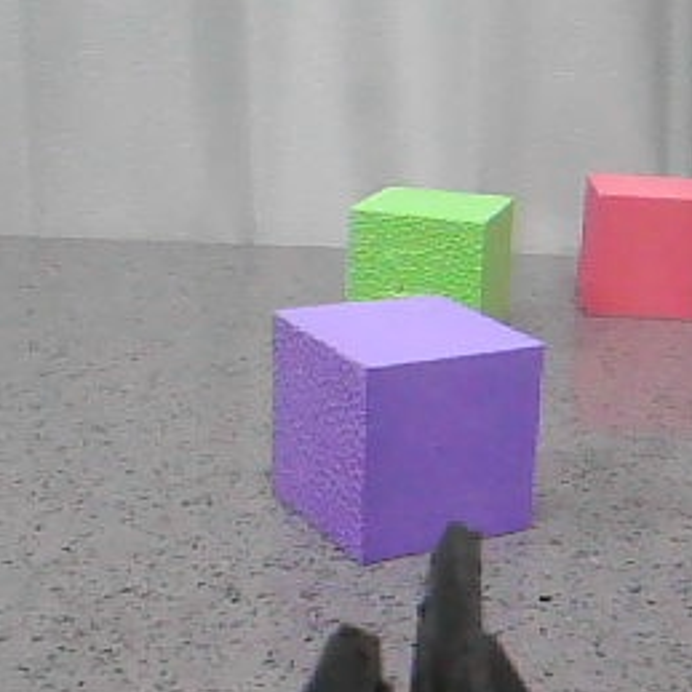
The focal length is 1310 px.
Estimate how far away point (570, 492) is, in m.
0.430
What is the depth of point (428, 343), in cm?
37.4
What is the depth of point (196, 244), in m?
0.747
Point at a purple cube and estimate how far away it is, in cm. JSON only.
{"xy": [404, 436], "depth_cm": 36.3}
